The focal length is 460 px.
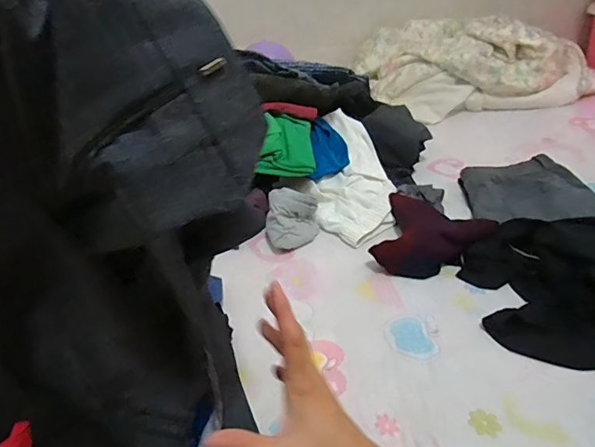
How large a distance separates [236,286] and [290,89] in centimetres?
49.3

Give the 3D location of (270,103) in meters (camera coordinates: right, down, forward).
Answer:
(-0.061, -0.273, 1.034)

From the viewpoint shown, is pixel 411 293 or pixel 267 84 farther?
pixel 267 84

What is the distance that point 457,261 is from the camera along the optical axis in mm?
851

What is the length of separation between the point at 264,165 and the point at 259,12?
0.928 meters

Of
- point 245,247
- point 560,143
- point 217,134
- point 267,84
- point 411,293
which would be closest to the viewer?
point 217,134

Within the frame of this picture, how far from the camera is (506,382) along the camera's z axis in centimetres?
64.4

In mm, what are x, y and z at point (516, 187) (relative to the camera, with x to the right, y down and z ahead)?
(468, -78, 985)

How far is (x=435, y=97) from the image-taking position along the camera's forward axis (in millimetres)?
1413

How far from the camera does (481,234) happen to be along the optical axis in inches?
32.38

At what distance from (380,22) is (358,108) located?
778 mm

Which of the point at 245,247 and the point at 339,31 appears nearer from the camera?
the point at 245,247

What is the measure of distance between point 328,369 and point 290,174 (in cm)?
46.1

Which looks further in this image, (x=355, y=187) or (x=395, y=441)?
(x=355, y=187)

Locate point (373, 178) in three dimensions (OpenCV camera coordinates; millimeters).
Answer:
(169, -101, 1025)

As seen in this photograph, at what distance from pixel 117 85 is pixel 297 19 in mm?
1628

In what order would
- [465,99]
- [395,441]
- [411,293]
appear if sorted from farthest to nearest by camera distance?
[465,99]
[411,293]
[395,441]

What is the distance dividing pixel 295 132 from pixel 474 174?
16.52 inches

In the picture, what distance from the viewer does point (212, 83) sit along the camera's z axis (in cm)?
25.0

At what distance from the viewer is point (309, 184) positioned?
1.047 meters

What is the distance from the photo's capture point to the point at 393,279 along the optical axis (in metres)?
0.824

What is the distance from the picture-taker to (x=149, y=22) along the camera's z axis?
0.235m

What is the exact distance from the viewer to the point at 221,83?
0.827 ft
